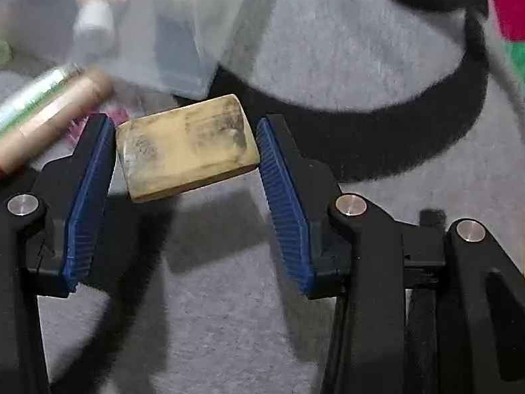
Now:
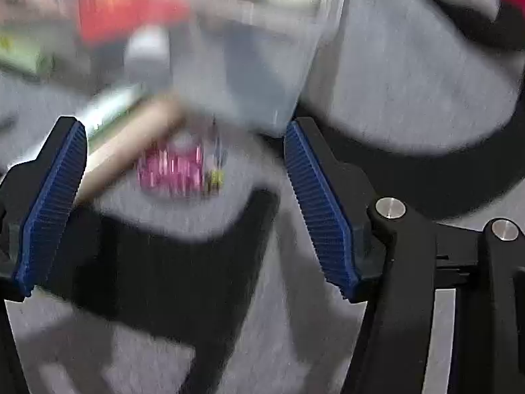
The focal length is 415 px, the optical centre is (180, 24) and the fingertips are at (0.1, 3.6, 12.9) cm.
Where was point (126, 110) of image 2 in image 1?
[62, 85]
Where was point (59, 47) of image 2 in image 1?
[16, 38]
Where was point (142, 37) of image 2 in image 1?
[85, 23]
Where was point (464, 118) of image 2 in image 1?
[395, 78]
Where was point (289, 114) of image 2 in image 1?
[210, 82]
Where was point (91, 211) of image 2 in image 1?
[27, 174]
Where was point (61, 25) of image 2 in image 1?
[18, 20]
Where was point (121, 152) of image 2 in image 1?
[52, 122]
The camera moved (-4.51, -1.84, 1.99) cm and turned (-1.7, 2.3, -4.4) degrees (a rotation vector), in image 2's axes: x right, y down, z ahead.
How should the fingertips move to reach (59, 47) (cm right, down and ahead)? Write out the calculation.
Same point in image 1: (16, 38)
Lens distortion: too large to triangulate
Estimated depth ≈ 19.9 cm
Right of the camera ≈ -6.0 cm
Down from the camera ≈ 1.1 cm
Offset = (right, down, depth) - fingertips = (-6.0, 1.1, 19.9) - (0.1, 3.6, 12.9) = (-6.1, -2.5, 7.0) cm
Would the fingertips close on that exact spot? no
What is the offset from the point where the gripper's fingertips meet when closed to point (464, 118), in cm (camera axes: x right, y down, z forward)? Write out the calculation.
Same point in image 1: (395, 78)
Lens distortion: too large to triangulate
Estimated depth ≈ 16.7 cm
Right of the camera ≈ 14.1 cm
Down from the camera ≈ 4.7 cm
Offset = (right, down, depth) - fingertips = (14.1, 4.7, 16.7) - (0.1, 3.6, 12.9) = (14.0, 1.1, 3.8) cm
Would the fingertips close on that exact spot? no
